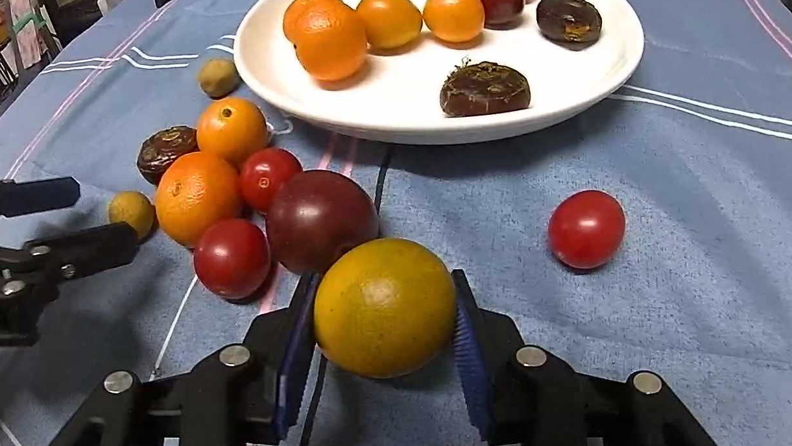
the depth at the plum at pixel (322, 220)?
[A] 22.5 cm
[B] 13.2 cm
B
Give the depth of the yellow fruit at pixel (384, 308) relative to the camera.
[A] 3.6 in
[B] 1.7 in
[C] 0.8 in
A
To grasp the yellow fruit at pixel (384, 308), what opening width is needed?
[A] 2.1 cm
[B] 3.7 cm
B
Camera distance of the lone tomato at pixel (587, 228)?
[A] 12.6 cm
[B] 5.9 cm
A
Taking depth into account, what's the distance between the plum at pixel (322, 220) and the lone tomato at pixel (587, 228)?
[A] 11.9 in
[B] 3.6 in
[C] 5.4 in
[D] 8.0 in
B
